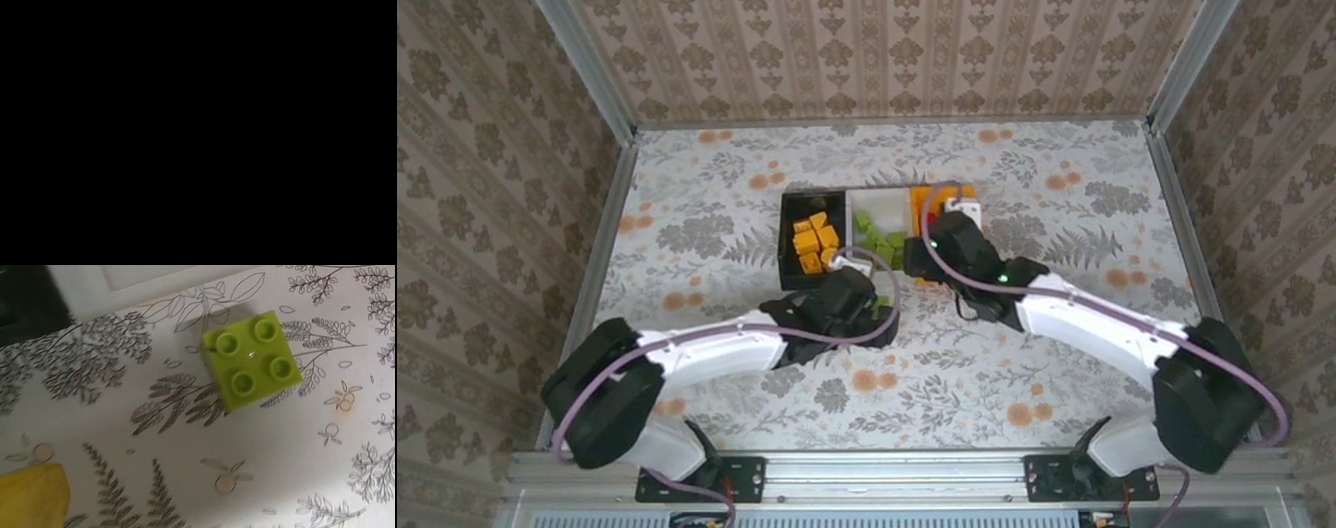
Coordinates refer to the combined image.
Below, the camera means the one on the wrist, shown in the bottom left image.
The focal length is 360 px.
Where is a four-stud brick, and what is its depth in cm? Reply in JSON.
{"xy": [252, 363], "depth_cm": 13.9}
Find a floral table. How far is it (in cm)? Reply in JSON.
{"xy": [391, 429], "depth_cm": 16.2}
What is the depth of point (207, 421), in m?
0.152
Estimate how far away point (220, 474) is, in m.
0.148
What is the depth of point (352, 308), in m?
0.172
